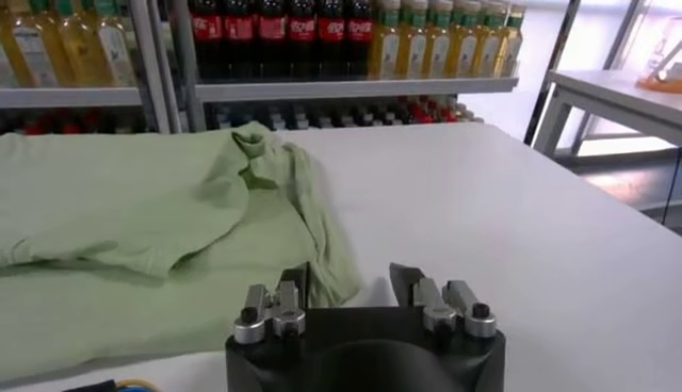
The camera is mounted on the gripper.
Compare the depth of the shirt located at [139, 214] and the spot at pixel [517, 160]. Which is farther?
The spot at pixel [517, 160]
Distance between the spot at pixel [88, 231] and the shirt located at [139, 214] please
0.034 metres
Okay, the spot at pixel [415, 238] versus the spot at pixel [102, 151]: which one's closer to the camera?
The spot at pixel [415, 238]
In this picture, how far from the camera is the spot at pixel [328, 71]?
0.887 metres
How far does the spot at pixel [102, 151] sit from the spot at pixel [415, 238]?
0.321 metres
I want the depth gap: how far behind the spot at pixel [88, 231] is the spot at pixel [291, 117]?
0.803 metres
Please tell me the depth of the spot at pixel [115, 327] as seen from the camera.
0.189 metres
